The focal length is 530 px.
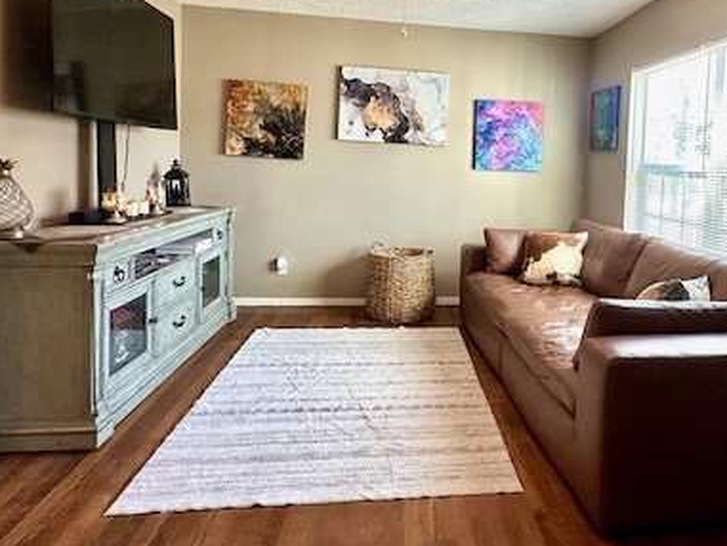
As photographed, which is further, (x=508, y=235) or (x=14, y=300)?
(x=508, y=235)

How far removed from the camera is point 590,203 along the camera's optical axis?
4.49 meters

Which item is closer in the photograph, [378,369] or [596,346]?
[596,346]

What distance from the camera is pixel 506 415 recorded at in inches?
105

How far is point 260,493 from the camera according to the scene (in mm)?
2112

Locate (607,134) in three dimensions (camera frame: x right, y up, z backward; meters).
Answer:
(2.05, 1.16, -4.10)

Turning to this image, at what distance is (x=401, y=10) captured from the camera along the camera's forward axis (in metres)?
3.95

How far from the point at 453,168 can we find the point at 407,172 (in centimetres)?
41

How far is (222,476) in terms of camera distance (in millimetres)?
2231

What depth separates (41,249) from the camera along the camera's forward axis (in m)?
2.31

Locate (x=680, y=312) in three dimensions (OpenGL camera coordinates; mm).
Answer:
(1208, -146, -1906)

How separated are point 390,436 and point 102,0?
8.50 feet

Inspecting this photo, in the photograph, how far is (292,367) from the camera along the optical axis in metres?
3.28

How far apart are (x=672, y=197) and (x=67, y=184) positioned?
371cm

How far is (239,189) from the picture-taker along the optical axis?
15.0ft

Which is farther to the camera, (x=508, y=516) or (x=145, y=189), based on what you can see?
(x=145, y=189)

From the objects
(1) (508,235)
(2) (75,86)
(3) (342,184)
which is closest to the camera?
(2) (75,86)

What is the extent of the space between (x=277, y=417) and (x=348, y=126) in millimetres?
2606

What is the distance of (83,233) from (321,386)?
1.39 m

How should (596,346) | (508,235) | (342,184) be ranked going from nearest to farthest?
1. (596,346)
2. (508,235)
3. (342,184)

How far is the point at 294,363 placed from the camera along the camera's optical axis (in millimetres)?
3342

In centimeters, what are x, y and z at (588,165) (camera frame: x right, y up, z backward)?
(206, 99, -451)

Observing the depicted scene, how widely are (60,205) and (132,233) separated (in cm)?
60
